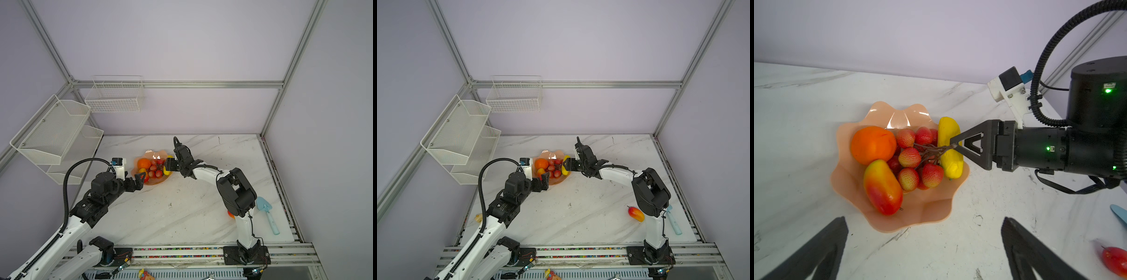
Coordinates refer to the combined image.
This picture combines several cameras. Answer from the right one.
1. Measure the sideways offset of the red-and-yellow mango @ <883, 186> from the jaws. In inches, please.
The left/right displacement of the red-and-yellow mango @ <883, 186> relative to the tool tip is 2.5 inches to the left.
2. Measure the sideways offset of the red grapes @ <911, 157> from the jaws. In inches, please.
The left/right displacement of the red grapes @ <911, 157> relative to the tool tip is 0.9 inches to the left.
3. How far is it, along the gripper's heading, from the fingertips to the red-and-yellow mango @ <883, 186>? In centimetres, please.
To be level with the red-and-yellow mango @ <883, 186>, the gripper must still advance 11.7 centimetres.
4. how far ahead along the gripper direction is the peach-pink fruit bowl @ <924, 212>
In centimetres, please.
The axial distance from the jaws to the peach-pink fruit bowl @ <924, 212> is 12.2 centimetres.
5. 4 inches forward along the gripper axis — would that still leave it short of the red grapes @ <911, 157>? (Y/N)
Y
